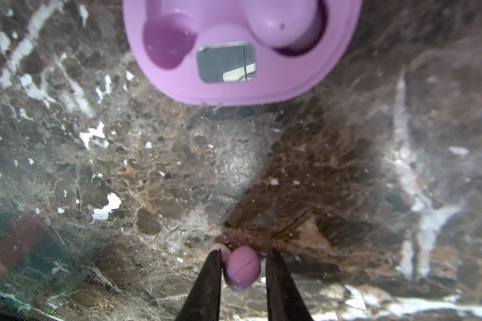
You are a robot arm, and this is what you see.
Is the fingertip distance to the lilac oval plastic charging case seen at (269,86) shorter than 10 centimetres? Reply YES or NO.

YES.

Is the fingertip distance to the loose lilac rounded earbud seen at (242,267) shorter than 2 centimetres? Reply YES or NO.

YES.

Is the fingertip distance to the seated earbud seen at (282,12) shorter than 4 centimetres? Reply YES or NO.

NO.

